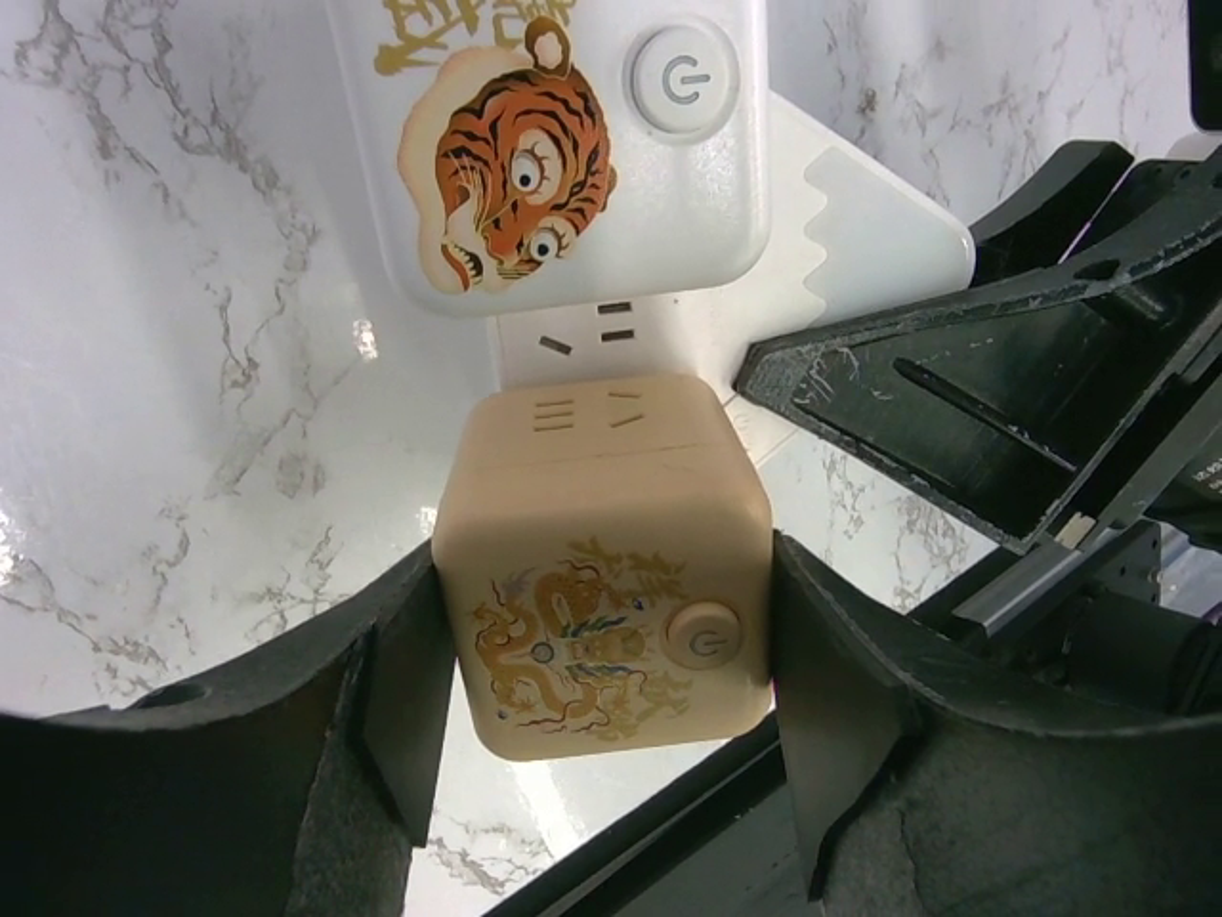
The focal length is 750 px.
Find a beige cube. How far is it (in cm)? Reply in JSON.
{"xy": [604, 533], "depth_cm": 11.9}
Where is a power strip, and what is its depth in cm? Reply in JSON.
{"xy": [860, 247], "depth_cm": 16.9}
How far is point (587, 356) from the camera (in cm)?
16.7
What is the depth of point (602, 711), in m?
0.13
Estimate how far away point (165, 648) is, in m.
0.19
